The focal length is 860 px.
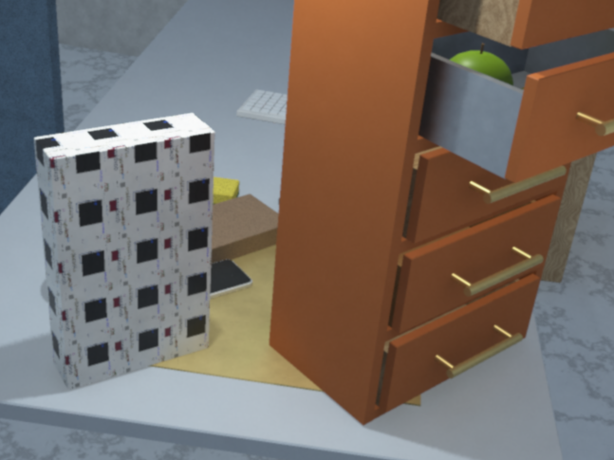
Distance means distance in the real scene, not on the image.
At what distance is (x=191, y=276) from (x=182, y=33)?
1305 mm

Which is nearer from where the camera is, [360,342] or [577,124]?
[577,124]

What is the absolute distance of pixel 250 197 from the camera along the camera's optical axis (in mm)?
1396

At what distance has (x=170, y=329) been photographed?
1.054 meters

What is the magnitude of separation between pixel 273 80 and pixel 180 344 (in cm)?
101.5

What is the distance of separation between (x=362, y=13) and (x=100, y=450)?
64.12 inches

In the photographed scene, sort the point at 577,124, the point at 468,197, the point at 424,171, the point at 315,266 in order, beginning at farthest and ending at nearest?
the point at 315,266 > the point at 468,197 > the point at 424,171 > the point at 577,124

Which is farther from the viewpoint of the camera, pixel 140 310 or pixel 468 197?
pixel 140 310

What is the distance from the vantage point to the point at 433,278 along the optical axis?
0.938 m

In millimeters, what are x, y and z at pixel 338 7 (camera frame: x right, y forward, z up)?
(31, 845, 218)

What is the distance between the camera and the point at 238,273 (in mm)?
1244

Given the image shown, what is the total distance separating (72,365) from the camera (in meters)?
1.000

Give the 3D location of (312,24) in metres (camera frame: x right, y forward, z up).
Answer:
(0.006, 0.882, 0.210)

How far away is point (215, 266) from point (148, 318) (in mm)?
242

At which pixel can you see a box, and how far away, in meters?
(126, 244), 0.960 meters

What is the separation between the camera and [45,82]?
8.190 ft

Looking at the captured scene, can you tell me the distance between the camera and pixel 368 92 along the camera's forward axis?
84.5 centimetres

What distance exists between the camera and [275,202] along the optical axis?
57.51 inches
